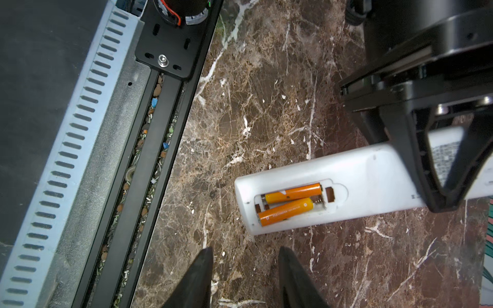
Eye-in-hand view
Could you tell me the side and height adjustment to line the gripper up with the batteries? (in cm)
Right: 4.0 cm / up: 0.4 cm
Relative to the gripper, where exactly is the black rail: left/right, above/below, ahead/behind? (in cm)
Left: 10.7 cm / up: 1.3 cm / forward: 16.2 cm
Tell me whether the jaws would still fall short of the remote control once pushed 8 cm along their axis. Answer yes or no.
No
What lateral and vertical jog brings the TCP onto the line toward the remote control? (in cm)
Right: 8.6 cm / up: 1.6 cm
Approach-axis distance from fingertips to the batteries, please. (in cm)
About 4.7 cm
